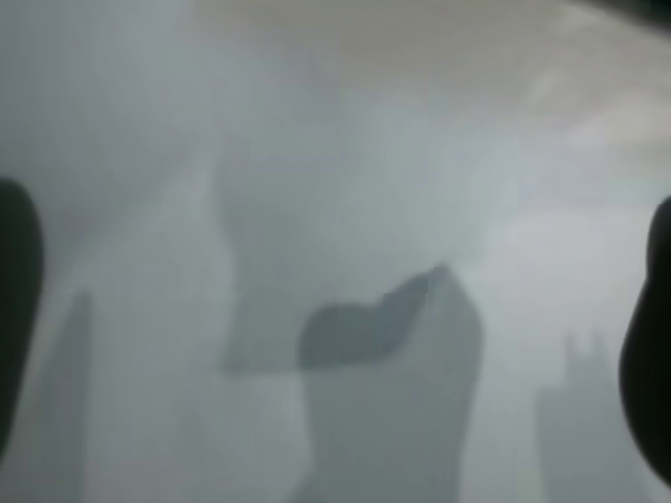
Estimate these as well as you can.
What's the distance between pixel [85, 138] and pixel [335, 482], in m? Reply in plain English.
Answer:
A straight line from pixel [85, 138] to pixel [335, 482] would be 0.083 m long.
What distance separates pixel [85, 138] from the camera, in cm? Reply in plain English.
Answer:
Pixel [85, 138] sits 14.8 cm from the camera.
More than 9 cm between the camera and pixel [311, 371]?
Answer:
Yes.
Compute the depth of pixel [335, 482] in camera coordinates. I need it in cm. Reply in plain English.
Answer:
Measured from the camera, pixel [335, 482] is 14.9 cm away.
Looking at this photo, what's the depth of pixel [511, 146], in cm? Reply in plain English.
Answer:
The z-distance from the camera to pixel [511, 146] is 15.7 cm.
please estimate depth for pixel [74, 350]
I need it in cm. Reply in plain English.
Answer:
From the viewpoint of this photo, pixel [74, 350] is 14.5 cm away.
